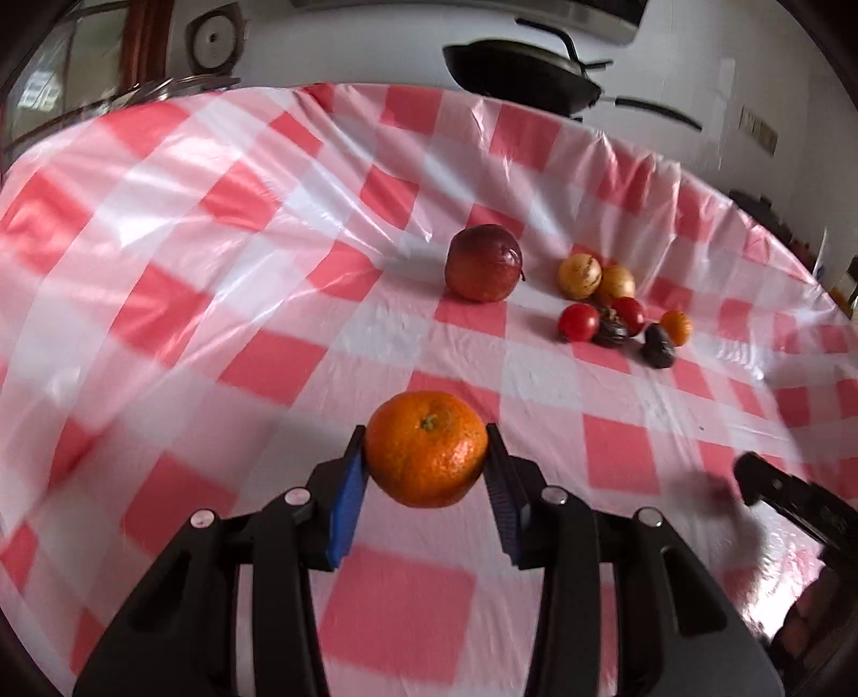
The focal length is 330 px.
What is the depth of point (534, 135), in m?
0.244
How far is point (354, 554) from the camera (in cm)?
11.9
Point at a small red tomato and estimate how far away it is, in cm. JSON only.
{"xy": [579, 320], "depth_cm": 23.8}
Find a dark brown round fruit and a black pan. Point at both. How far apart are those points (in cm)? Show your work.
Dark brown round fruit: pixel (483, 257), depth ~ 23.3 cm
Black pan: pixel (493, 76), depth ~ 39.1 cm
Offset across the image ~ 38.9 cm
Depth offset = 39.1 - 23.3 = 15.8 cm
Distance = sqrt(offset across the image**2 + depth offset**2) = sqrt(38.9**2 + 15.8**2) = 42.0 cm
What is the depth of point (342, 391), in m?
0.184
